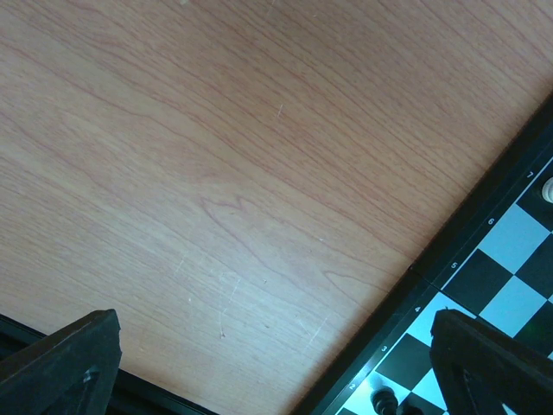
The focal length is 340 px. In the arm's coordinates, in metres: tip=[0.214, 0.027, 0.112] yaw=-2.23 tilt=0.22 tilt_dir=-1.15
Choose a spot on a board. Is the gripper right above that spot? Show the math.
Board: at (486, 267)
Going straight down, the gripper lands at: (257, 228)
Offset right in the image ~ 0.133 m
Offset up in the image ~ -0.023 m
Image right, in the arm's axes = (cos(yaw), sin(yaw)) = (cos(-2.23), sin(-2.23)) = (-0.612, -0.790)
Image up, in the arm's axes = (-sin(yaw), cos(yaw)) = (0.790, -0.612)
Move = offset right * image right + offset up * image up = 0.133 * (-0.612, -0.790) + (-0.023) * (0.790, -0.612) = (-0.100, -0.091) m
Target = tip + move = (0.214, 0.027) + (-0.100, -0.091) = (0.114, -0.064) m
Distance to move = sqrt((-0.100)**2 + (-0.091)**2) = 0.135 m
Lined up (within 0.02 m)? 0.135 >= 0.02, so no
